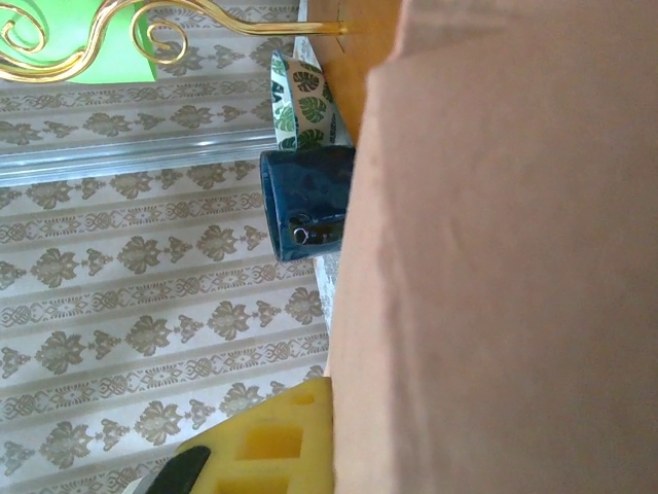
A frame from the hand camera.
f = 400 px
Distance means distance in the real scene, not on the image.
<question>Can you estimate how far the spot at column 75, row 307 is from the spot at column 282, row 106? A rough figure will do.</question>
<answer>Roughly 0.51 m.</answer>
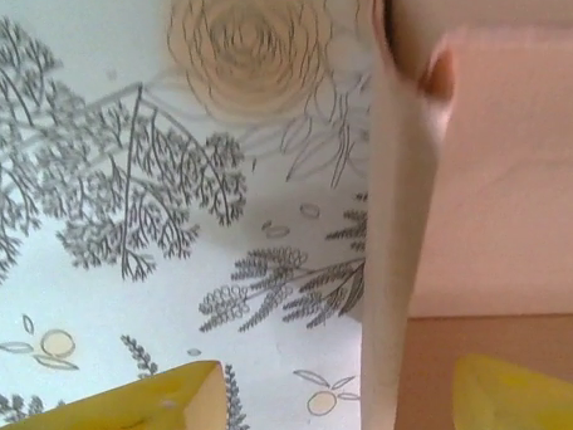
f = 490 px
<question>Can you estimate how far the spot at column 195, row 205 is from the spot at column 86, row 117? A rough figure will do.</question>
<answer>Roughly 0.03 m.</answer>
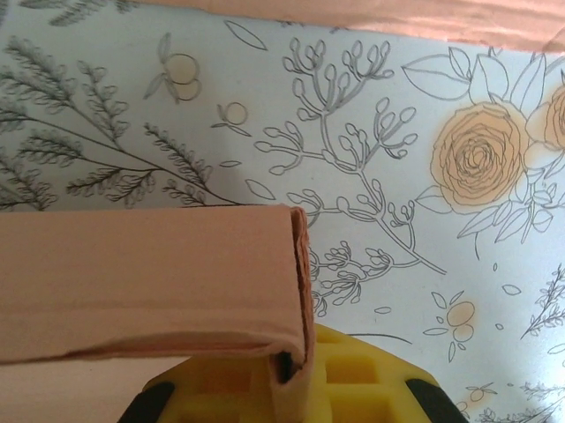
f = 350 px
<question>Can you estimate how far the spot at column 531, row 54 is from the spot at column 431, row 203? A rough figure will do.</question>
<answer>Roughly 0.06 m.</answer>
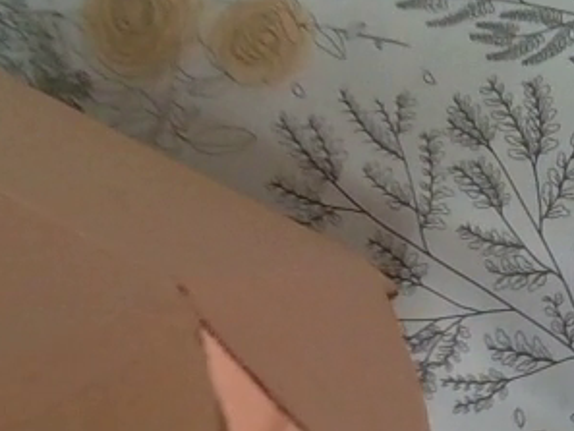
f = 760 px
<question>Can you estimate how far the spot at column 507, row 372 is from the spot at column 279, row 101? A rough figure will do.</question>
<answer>Roughly 0.10 m.</answer>
